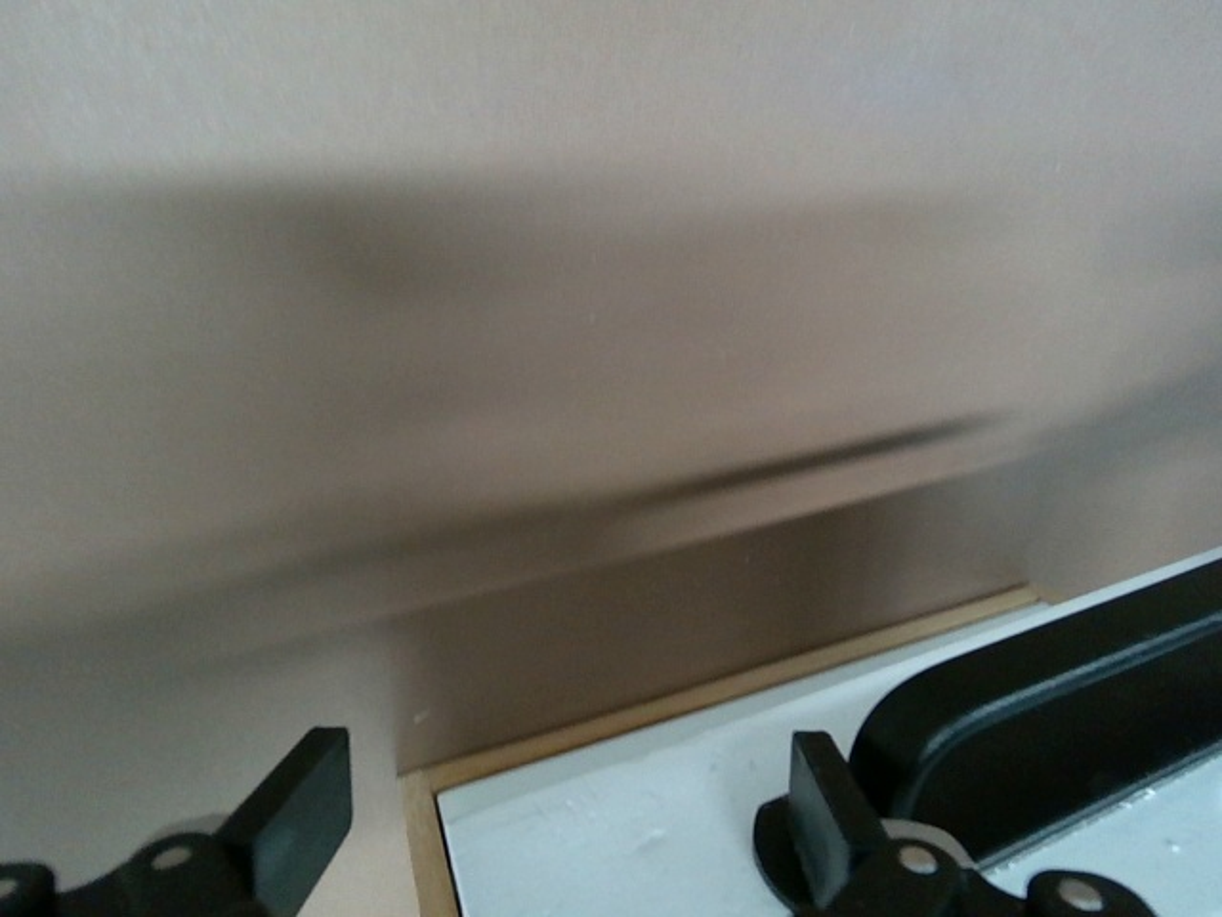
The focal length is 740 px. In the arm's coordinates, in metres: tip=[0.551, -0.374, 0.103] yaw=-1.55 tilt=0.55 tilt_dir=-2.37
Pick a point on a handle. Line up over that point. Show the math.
Handle: at (1068, 700)
Spot straight below the gripper: (463, 516)
Gap right in the picture ≈ 0.116 m
Gap up in the picture ≈ -0.003 m
Picture right, in the arm's axes = (cos(yaw), sin(yaw)) = (cos(-1.55), sin(-1.55)) = (0.021, -1.000)
Picture up, in the arm's axes = (-sin(yaw), cos(yaw)) = (1.000, 0.021)
Move = gap right × picture right + gap up × picture up = 0.116 × (0.021, -1.000) + (-0.003) × (1.000, 0.021) = (-0.001, -0.116) m
Target = tip + move = (0.551, -0.374) + (-0.001, -0.116) = (0.550, -0.490) m
Length of the move = √((-0.001)² + (-0.116)²) = 0.116 m
Lined up to begin with (within 0.02 m)? 0.116 ≥ 0.02, so no
